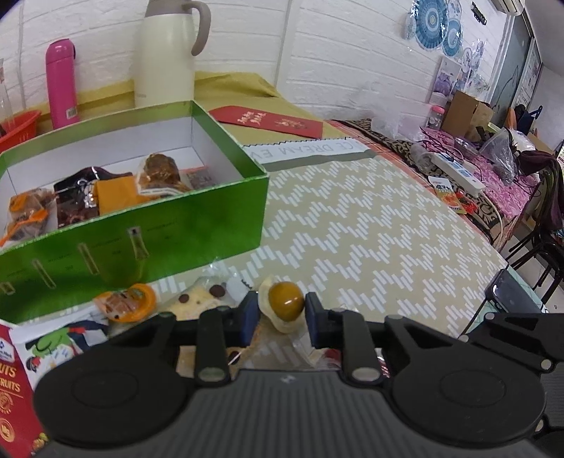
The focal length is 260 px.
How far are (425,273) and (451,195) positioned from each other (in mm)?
419

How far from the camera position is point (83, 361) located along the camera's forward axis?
5.0 cm

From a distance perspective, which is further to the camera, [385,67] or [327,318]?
[385,67]

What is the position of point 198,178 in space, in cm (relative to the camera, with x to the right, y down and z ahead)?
(-9.6, -5.8, 25.6)

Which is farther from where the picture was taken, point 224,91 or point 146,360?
point 224,91

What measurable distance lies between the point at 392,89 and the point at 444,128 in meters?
0.491

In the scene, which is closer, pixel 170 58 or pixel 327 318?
pixel 327 318

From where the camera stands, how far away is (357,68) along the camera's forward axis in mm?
736

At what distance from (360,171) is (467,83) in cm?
147.7

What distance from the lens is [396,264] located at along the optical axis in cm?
23.1

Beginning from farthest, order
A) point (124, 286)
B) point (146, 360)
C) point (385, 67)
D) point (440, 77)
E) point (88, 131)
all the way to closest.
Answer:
point (440, 77)
point (385, 67)
point (88, 131)
point (124, 286)
point (146, 360)

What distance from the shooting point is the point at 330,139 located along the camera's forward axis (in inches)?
16.68

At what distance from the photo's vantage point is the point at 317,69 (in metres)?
0.671

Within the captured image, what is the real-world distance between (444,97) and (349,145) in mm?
1127

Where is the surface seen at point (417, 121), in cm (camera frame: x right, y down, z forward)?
(62.8, -55.9, 110.3)

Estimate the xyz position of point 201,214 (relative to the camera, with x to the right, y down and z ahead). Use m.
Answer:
(-0.056, -0.013, 0.158)

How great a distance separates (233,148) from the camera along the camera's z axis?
0.682 ft

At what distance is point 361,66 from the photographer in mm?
734

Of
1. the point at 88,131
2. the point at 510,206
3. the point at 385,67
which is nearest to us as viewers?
the point at 88,131

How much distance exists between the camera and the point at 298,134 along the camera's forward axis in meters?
0.415

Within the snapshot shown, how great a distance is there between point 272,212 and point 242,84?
47.5 cm

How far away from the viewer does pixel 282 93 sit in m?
0.673

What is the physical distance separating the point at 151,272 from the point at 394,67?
1.050 m
